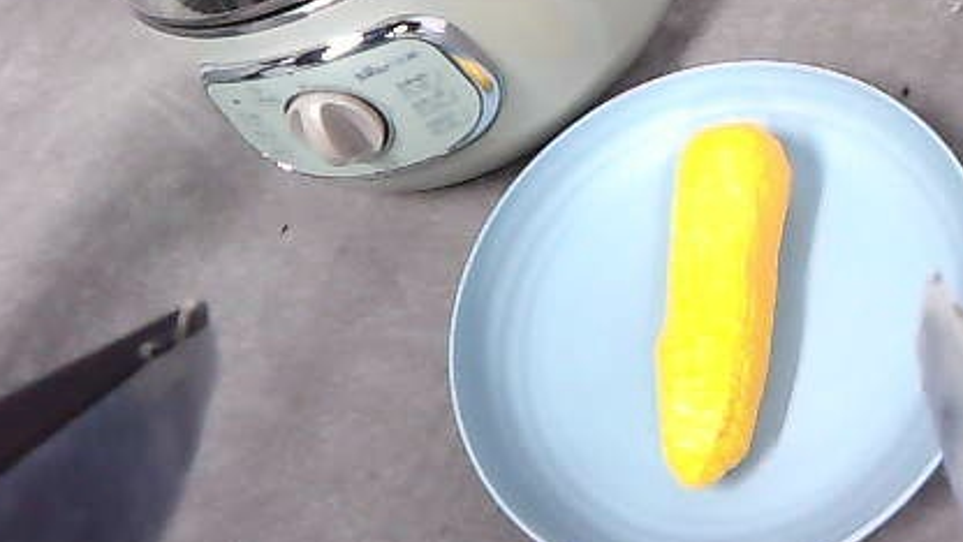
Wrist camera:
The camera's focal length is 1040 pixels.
<question>Which edge of the corn, left or right as the camera sees it, should a person grab to hold it at the end nearest the gripper?</question>
<answer>Left.</answer>
<question>Would a gripper starting at the left edge of the image have more or less risk of hitting the corn than one at the right edge?</question>
<answer>Less.</answer>
